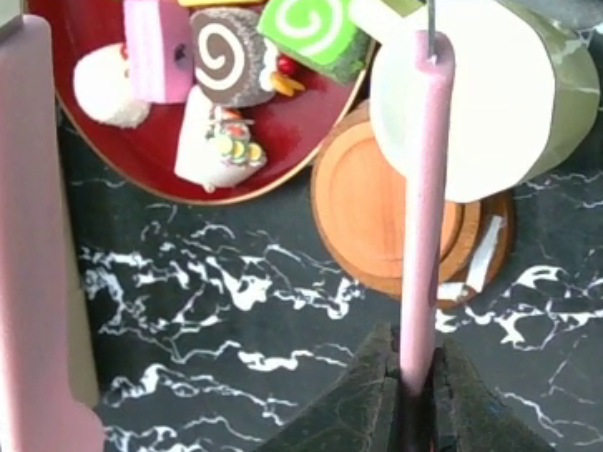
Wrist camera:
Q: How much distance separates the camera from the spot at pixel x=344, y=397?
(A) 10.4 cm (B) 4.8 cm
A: A
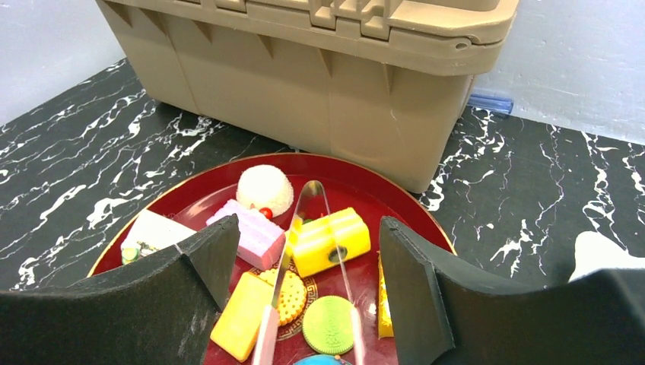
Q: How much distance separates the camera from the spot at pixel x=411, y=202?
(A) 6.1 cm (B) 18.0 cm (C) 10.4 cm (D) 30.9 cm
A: D
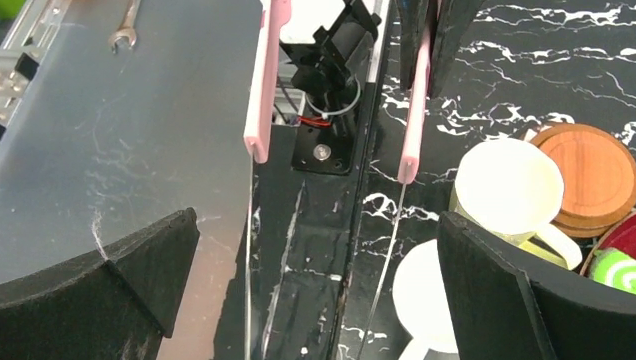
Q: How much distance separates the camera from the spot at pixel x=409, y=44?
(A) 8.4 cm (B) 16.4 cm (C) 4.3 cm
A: B
